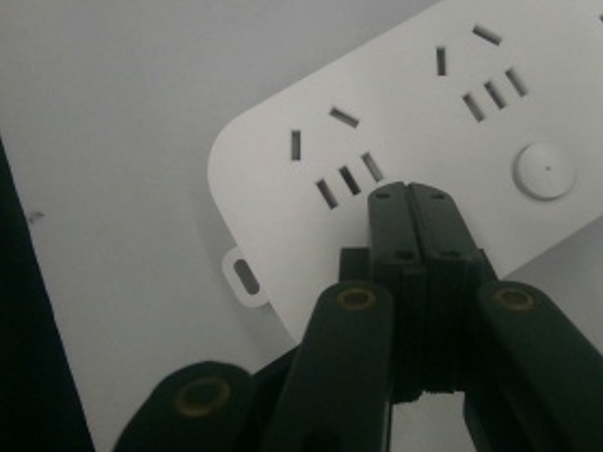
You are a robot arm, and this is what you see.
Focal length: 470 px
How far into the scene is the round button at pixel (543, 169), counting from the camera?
It's roughly 11.3 centimeters from the lens.
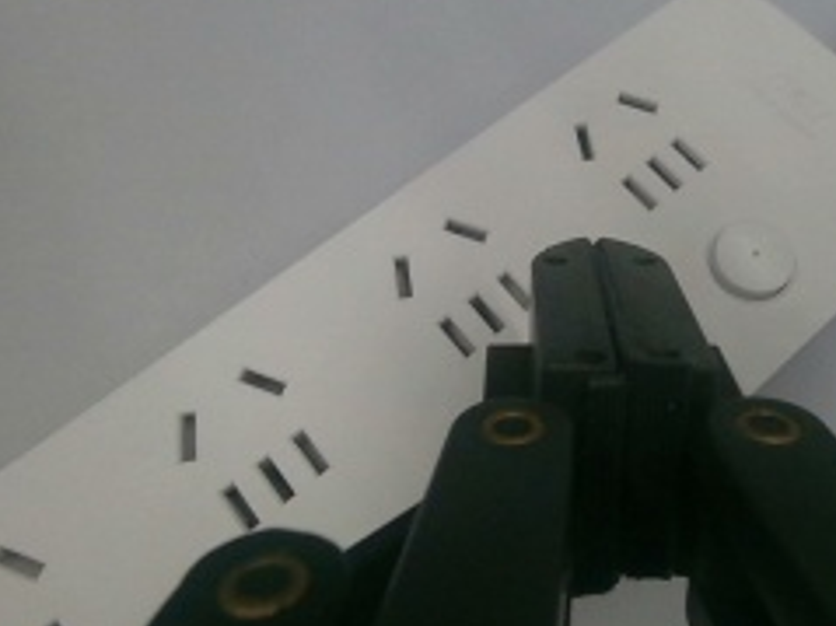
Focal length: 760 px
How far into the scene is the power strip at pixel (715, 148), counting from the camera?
It's roughly 14.1 centimeters from the lens.
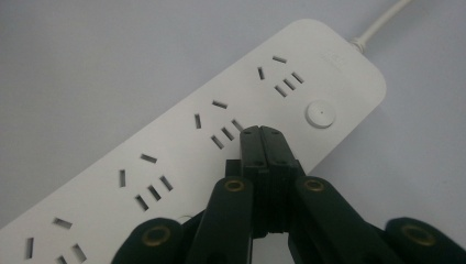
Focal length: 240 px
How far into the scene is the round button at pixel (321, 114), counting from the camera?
It's roughly 11.8 centimeters from the lens.
